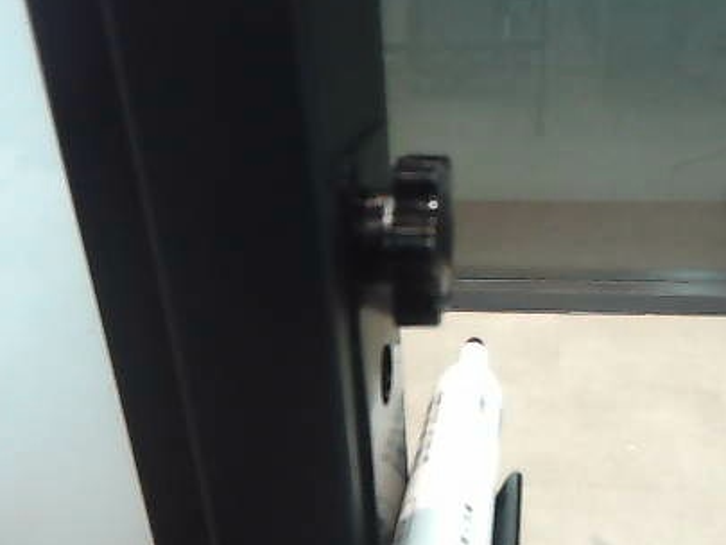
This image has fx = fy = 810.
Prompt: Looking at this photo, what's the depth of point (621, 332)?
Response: 176.5 centimeters

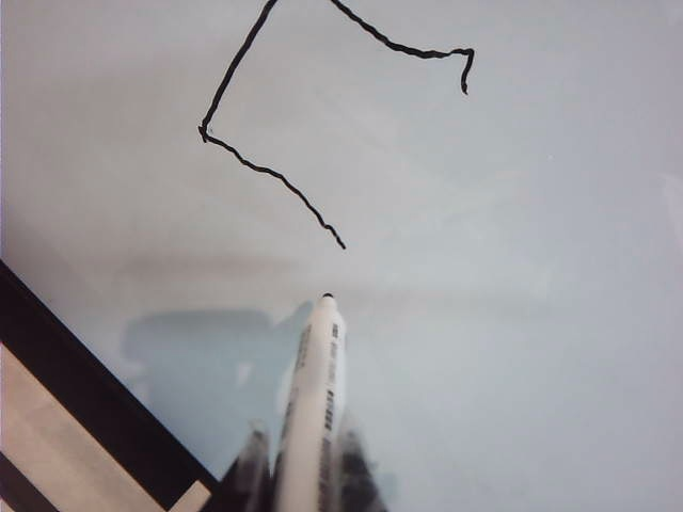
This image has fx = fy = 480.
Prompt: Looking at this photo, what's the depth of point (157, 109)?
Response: 22.4 centimeters

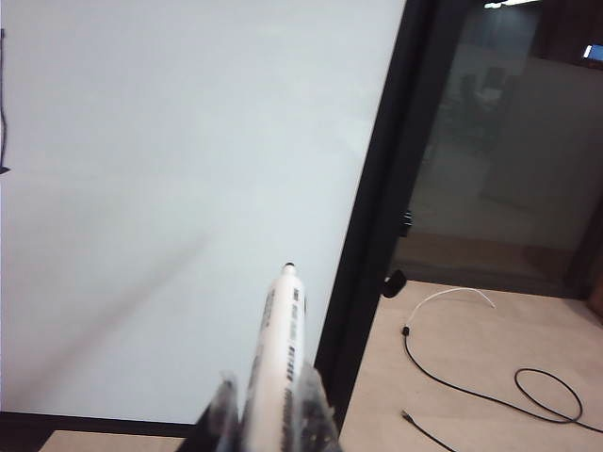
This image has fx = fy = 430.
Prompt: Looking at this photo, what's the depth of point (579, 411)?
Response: 150.6 centimeters

